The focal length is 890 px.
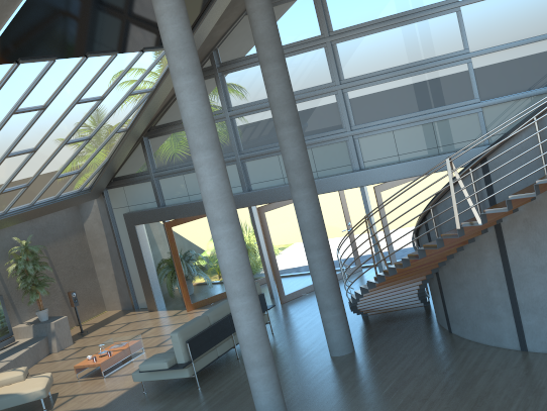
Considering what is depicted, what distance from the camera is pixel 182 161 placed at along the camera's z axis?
62.1 ft

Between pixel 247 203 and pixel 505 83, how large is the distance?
218 inches

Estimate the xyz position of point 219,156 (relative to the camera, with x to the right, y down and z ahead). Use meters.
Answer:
(-0.65, -0.60, 10.89)

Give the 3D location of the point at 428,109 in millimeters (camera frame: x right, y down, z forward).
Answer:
(2778, -1717, 15982)

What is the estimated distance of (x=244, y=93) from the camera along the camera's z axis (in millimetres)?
17666

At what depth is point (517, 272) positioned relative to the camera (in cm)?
1115

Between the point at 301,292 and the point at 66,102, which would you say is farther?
the point at 301,292

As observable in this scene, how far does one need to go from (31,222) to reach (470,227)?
40.5 ft

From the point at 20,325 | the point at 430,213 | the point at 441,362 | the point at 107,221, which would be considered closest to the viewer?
the point at 441,362

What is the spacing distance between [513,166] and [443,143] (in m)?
5.26

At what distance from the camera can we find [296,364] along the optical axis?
13.3 metres

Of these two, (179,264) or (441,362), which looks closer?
(441,362)

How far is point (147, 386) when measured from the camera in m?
14.2

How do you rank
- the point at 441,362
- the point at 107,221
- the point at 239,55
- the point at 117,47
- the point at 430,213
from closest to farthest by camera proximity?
the point at 441,362
the point at 430,213
the point at 117,47
the point at 239,55
the point at 107,221

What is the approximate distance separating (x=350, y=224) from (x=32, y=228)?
7.01m

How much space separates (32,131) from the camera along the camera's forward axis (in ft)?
49.7

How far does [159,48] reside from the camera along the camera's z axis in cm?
1574

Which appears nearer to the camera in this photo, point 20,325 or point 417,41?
point 417,41

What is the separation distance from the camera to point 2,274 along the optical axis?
18.9 m

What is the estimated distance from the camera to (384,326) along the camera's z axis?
46.6ft

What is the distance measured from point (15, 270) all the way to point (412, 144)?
8.48m

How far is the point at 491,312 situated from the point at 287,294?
6.55m

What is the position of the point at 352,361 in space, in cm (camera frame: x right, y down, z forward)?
(114, 223, 1280)
